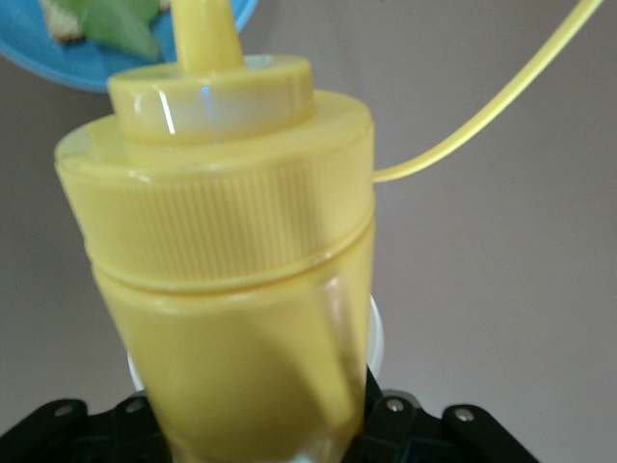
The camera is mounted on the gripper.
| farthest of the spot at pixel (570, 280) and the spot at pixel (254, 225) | the spot at pixel (570, 280) |
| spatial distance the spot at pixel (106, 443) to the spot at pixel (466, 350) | 331 millimetres |
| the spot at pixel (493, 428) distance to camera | 100 millimetres |
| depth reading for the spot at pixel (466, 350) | 357 millimetres |
